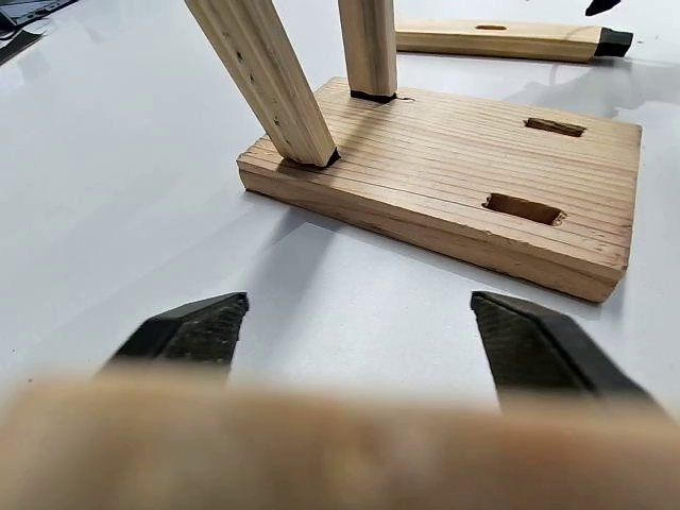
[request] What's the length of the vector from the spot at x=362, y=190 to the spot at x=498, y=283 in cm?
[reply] It's about 8.8 centimeters.
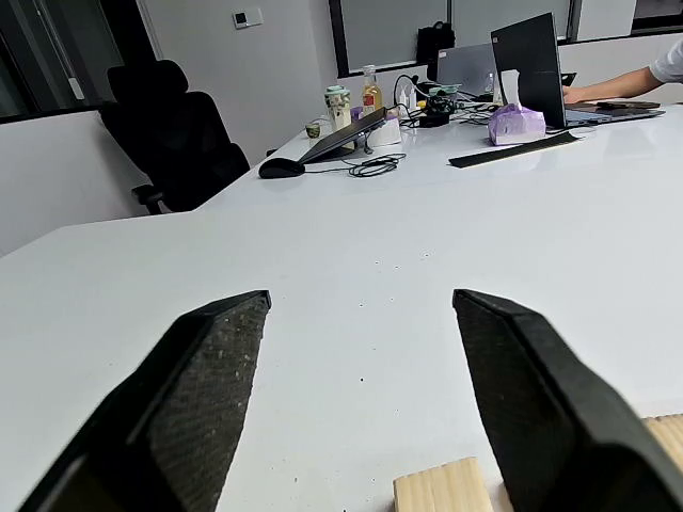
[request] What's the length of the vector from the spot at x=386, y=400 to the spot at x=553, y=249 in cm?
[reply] It's about 23.1 centimeters.
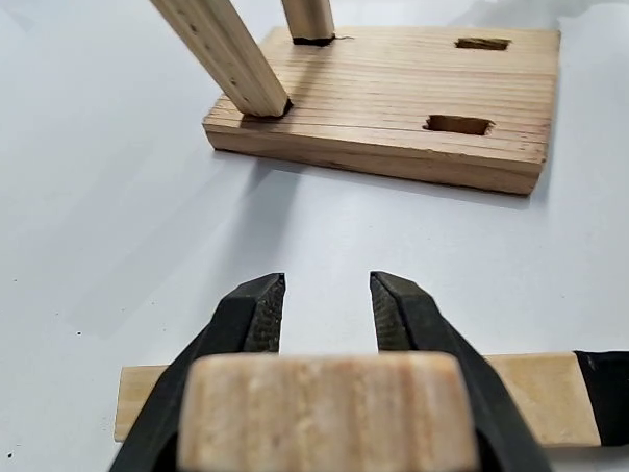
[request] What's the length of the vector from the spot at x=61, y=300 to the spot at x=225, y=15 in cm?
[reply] It's about 20.5 centimeters.
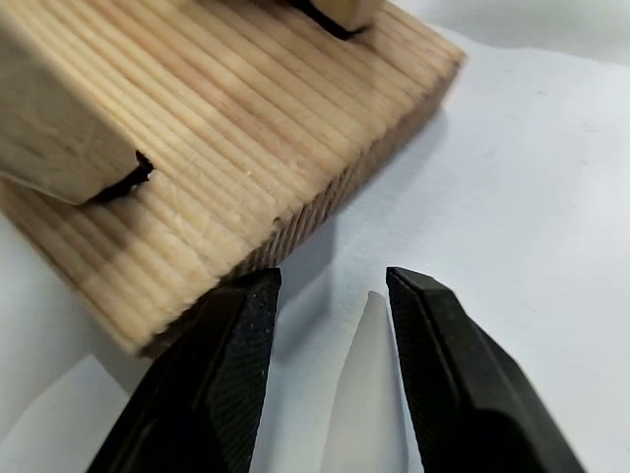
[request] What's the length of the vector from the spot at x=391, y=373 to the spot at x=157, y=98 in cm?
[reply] It's about 11.7 centimeters.
